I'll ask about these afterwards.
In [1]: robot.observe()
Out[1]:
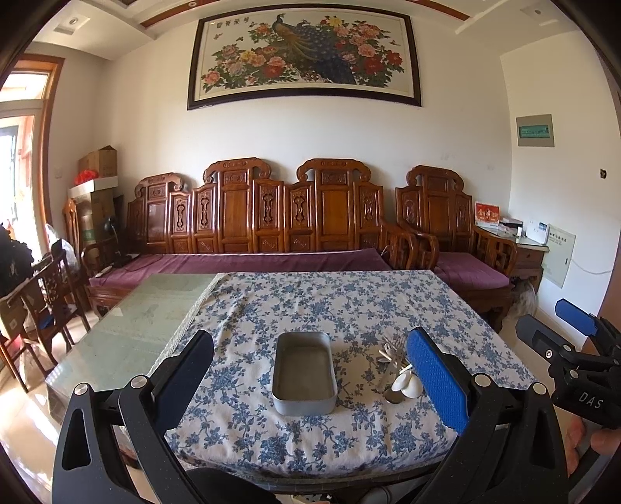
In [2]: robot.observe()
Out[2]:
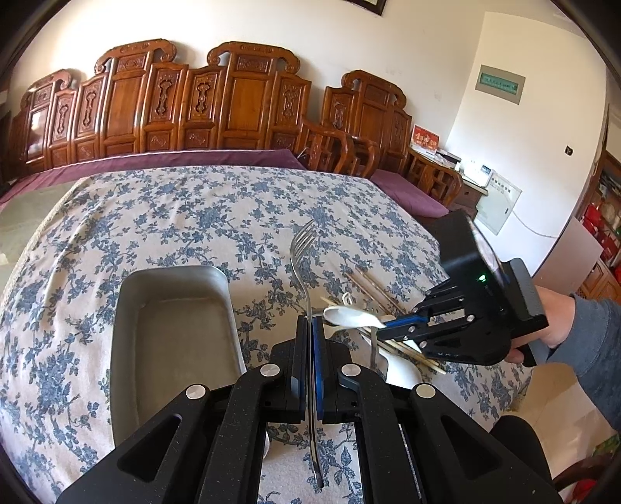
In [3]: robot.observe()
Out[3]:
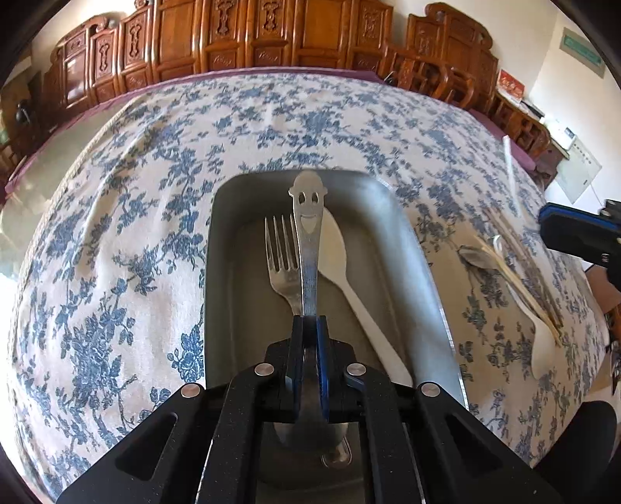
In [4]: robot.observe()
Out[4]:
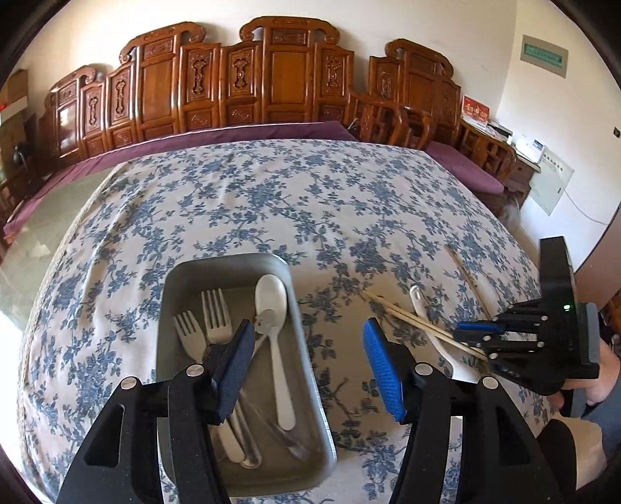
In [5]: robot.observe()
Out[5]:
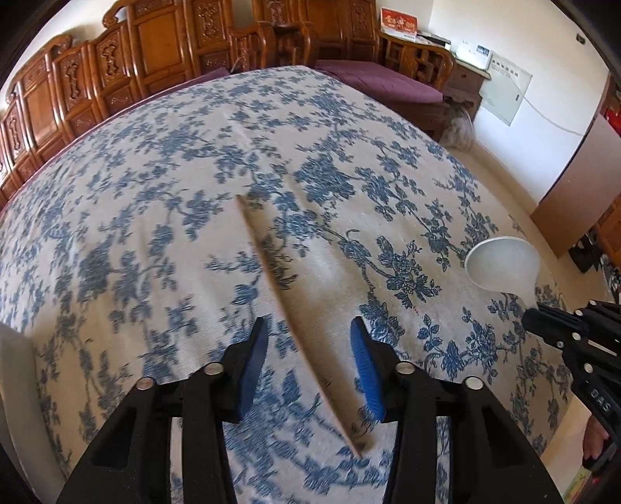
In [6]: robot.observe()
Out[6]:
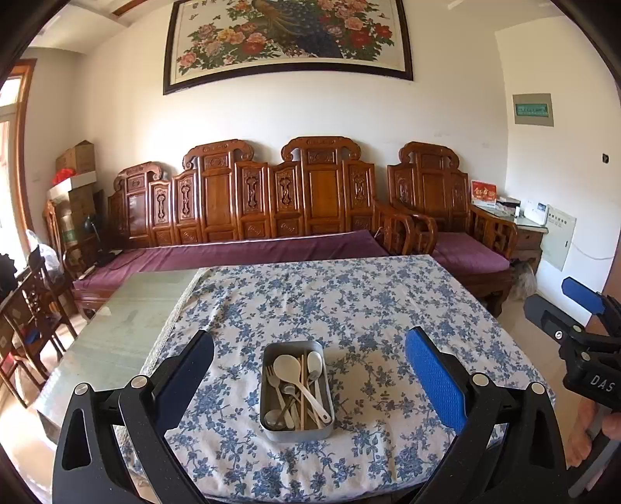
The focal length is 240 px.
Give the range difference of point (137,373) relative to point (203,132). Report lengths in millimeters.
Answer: -935
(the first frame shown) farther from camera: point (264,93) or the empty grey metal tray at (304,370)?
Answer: point (264,93)
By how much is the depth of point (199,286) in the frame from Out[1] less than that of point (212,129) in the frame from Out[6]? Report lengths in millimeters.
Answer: 458
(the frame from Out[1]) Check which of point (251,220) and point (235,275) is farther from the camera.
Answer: point (251,220)
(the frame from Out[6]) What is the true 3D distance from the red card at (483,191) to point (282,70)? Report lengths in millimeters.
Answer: 1767
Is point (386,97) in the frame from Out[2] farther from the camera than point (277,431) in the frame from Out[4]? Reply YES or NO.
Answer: YES.
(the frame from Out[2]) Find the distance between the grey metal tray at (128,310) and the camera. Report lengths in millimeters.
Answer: 198
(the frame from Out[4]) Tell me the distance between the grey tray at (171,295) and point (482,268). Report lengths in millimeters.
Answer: 447
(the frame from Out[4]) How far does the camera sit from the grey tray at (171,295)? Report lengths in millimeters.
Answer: 200
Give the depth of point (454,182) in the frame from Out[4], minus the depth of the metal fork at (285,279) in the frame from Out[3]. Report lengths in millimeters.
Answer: 392
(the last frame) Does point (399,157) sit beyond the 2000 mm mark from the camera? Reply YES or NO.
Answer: NO.
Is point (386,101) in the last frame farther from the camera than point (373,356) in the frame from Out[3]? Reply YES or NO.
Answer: YES.
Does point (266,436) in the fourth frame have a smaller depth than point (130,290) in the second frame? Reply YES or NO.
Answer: YES.
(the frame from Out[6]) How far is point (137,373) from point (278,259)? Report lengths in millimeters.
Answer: 908
